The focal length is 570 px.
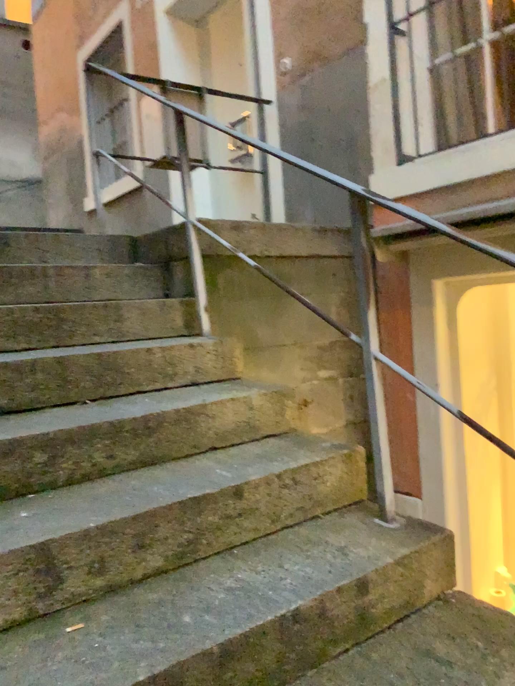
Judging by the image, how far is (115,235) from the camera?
290cm

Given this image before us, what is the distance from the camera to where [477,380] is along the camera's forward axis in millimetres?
2961

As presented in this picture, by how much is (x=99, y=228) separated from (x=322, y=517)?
1963mm

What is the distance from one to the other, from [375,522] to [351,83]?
2.42 meters

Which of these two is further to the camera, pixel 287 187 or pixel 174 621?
pixel 287 187

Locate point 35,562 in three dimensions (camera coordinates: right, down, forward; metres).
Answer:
(-0.46, 0.47, 1.18)

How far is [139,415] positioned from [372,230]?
1640 millimetres

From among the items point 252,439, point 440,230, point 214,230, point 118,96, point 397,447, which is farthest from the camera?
point 118,96

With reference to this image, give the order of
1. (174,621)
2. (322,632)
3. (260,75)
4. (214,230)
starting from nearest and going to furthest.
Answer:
1. (174,621)
2. (322,632)
3. (214,230)
4. (260,75)

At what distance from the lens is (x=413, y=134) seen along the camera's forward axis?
3.13 meters

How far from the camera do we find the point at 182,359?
2109 mm

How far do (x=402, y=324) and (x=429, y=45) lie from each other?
4.98 ft

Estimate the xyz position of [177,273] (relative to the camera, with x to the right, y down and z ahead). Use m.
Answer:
(-0.36, -0.28, 2.59)

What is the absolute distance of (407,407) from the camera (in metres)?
2.90

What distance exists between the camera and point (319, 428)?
2.86 metres

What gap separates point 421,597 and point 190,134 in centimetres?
334

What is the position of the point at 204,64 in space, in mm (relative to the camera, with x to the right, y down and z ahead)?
(-431, -2228, 4664)

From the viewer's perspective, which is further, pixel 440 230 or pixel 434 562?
pixel 440 230

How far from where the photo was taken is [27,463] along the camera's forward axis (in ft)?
4.82

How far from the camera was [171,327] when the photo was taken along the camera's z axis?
7.93 ft

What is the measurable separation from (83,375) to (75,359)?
59 mm

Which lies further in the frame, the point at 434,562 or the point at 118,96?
the point at 118,96

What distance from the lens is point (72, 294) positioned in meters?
2.32
